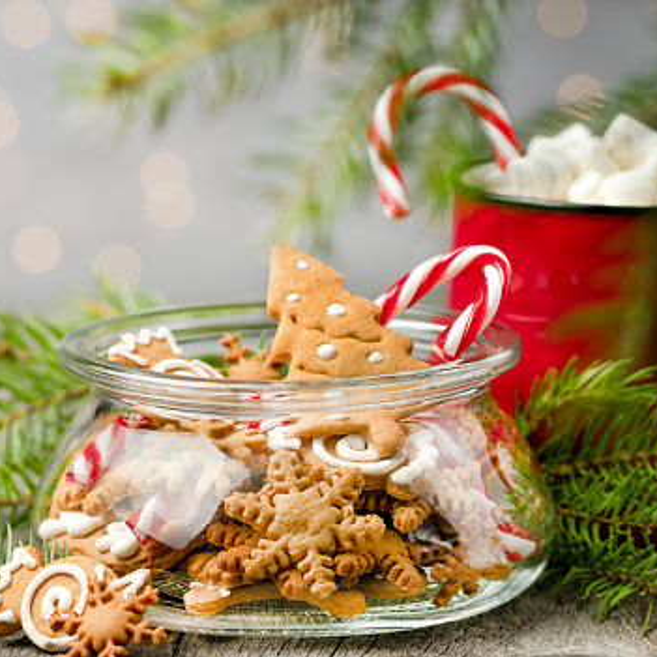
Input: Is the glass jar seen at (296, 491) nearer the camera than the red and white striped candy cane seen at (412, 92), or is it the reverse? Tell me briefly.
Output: Looks like the glass jar.
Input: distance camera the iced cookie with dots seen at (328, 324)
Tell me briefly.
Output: 44.0 cm from the camera.
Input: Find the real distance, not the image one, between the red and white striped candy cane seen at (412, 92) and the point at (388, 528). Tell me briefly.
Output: Best guess: 15.1 cm.
